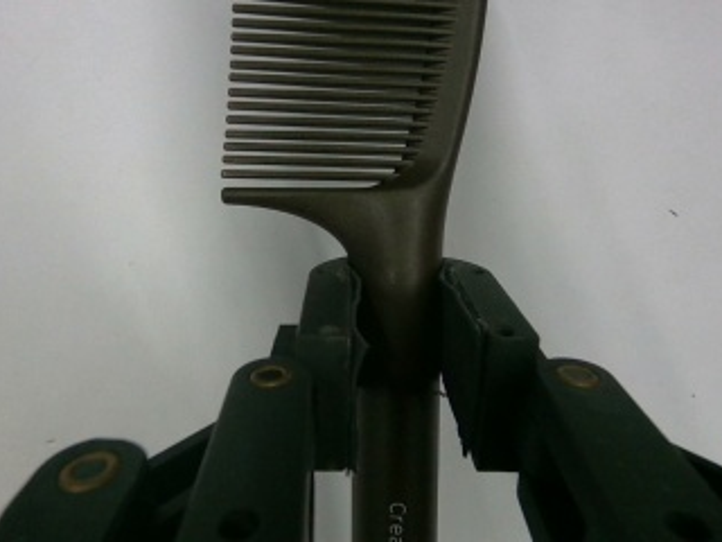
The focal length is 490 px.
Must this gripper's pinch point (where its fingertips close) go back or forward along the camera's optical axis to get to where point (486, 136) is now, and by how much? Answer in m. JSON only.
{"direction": "forward", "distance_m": 0.040}

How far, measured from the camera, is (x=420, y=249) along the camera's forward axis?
0.092 meters

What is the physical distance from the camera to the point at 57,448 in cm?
12.9

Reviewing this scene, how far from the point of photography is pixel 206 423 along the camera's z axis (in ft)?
0.445

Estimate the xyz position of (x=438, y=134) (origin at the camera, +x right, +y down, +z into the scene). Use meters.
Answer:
(0.015, -0.026, 0.092)

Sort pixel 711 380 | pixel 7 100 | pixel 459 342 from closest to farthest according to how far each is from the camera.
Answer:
pixel 459 342, pixel 7 100, pixel 711 380

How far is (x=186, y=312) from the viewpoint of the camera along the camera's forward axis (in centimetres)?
13.6

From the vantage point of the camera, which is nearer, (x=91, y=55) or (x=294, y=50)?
(x=294, y=50)

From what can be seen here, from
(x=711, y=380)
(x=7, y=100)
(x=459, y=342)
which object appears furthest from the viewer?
(x=711, y=380)

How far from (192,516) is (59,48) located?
0.452 ft

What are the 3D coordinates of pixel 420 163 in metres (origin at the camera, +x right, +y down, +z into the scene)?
(0.011, -0.020, 0.092)

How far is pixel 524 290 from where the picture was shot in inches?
6.04

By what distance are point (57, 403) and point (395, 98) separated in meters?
0.117

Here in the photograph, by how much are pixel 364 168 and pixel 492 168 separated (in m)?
0.073

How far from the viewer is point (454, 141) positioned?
93 millimetres

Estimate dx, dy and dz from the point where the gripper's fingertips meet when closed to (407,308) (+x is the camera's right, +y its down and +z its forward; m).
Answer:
(0.001, 0.001, -0.020)

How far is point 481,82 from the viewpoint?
153 mm

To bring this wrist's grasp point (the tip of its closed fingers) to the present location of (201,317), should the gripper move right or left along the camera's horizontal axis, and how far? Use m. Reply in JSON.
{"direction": "left", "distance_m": 0.052}

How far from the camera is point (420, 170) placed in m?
0.092

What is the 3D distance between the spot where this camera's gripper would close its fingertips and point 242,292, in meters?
0.049

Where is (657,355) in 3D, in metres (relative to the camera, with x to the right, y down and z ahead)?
(0.097, 0.028, 0.161)

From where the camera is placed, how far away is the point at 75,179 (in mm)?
132

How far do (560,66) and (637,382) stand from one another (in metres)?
0.105

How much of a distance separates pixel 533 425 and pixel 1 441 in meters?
0.134

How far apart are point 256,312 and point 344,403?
0.237 ft

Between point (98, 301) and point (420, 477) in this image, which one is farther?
point (98, 301)

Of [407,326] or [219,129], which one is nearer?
[407,326]
